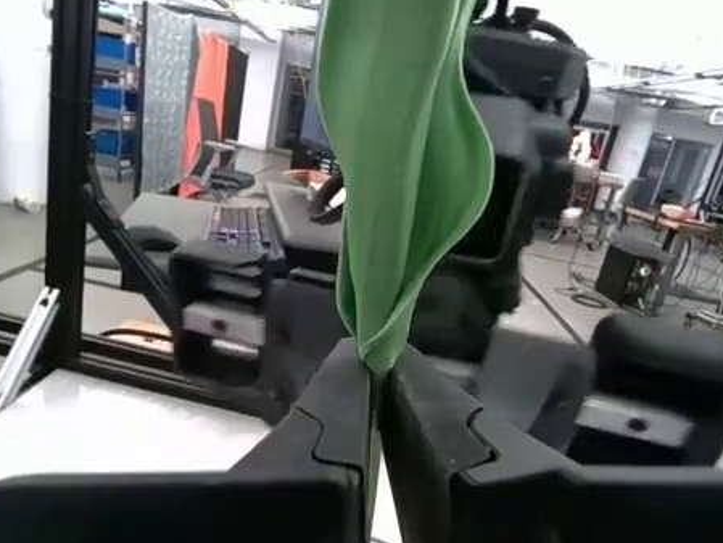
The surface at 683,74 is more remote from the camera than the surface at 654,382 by 15.8 ft.
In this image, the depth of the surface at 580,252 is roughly 18.4 ft.
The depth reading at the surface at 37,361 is 2.0 ft.
